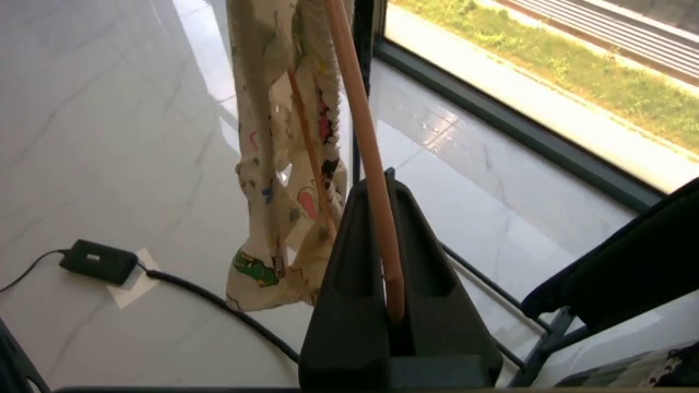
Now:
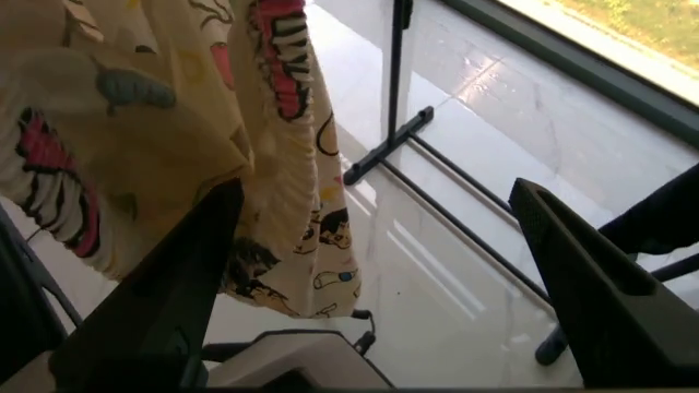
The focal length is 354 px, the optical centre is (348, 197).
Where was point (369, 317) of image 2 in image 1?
hidden
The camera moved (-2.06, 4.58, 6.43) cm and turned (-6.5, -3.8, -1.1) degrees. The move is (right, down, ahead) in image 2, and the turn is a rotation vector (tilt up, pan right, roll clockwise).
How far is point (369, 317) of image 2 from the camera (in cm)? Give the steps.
Same point in image 1: hidden, so can't triangulate
Depth by eye ≈ 78.8 cm
